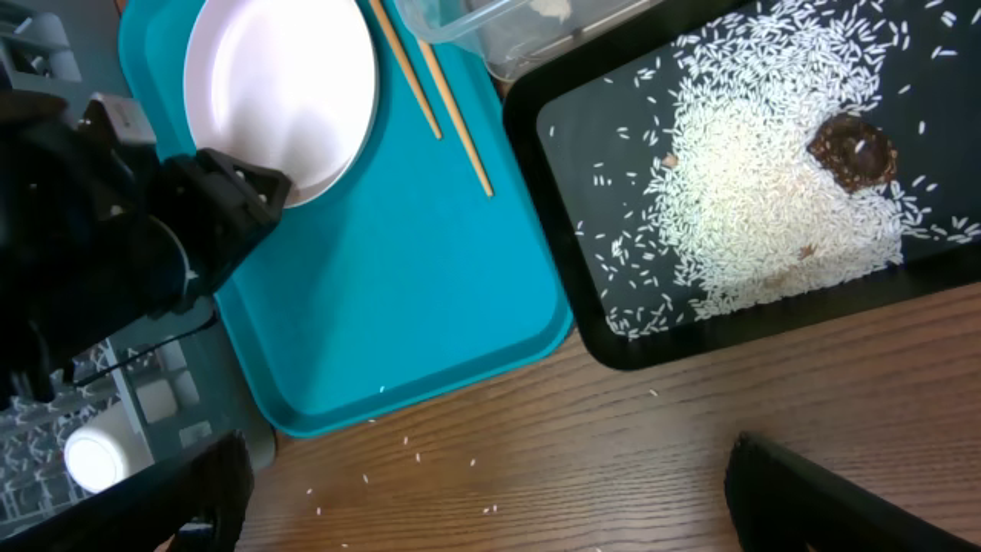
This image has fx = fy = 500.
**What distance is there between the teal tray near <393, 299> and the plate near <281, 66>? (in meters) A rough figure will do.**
0.21 m

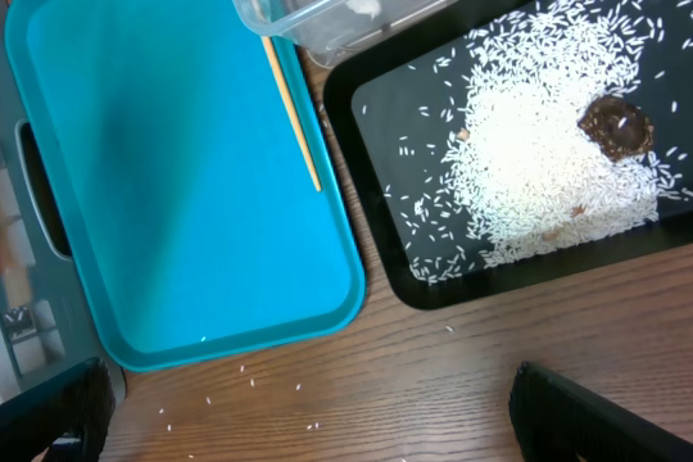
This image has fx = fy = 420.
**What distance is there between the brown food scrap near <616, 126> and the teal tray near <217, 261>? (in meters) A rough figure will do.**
0.32 m

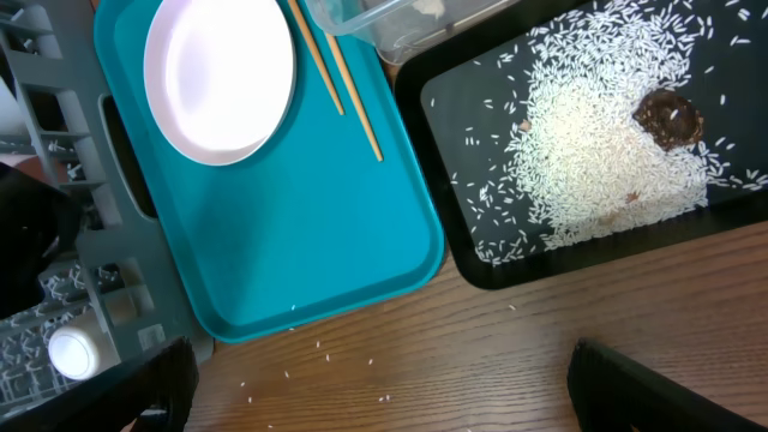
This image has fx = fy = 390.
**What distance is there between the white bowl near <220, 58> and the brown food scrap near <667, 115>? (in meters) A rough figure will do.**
0.39 m

